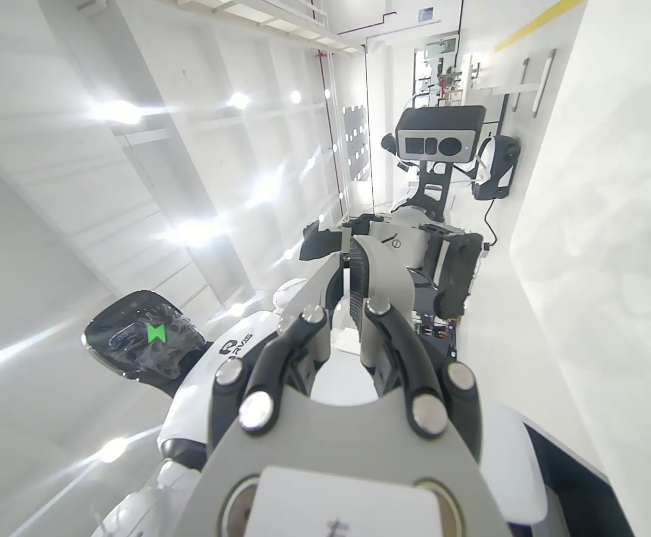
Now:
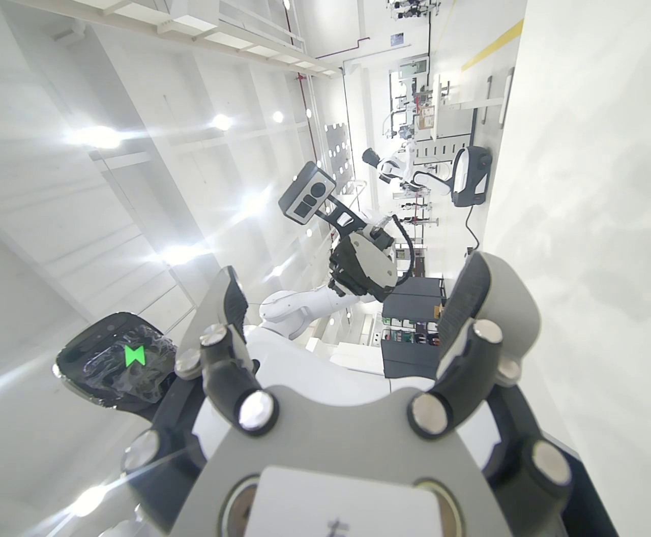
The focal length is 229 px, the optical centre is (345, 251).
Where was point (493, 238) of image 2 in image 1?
[522, 240]
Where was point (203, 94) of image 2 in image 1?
[222, 70]
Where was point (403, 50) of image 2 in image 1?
[431, 26]
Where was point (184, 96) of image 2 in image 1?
[203, 72]
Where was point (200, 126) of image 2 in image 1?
[217, 104]
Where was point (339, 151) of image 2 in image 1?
[356, 135]
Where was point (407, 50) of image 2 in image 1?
[436, 27]
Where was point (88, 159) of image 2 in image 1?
[110, 134]
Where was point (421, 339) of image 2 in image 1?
[427, 331]
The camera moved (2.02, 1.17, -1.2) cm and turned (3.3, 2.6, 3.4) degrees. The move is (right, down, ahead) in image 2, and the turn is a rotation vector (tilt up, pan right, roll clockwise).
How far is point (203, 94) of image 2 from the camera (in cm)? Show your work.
Same point in image 1: (222, 70)
Lens distortion: small
Without the rotation = (222, 70) rotated by (-3.3, -2.6, -3.4) degrees = (204, 94)
Disparity in x = 204 − 203 = 1 px, too small to triangulate
Depth ≈ 418.7 cm
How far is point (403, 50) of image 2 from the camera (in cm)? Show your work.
Same point in image 1: (431, 26)
Lens distortion: small
Without the rotation = (431, 26) rotated by (-3.3, -2.6, -3.4) degrees = (403, 49)
Disparity in y = 49 − 50 = -1 px, too small to triangulate
Depth ≈ 581.4 cm
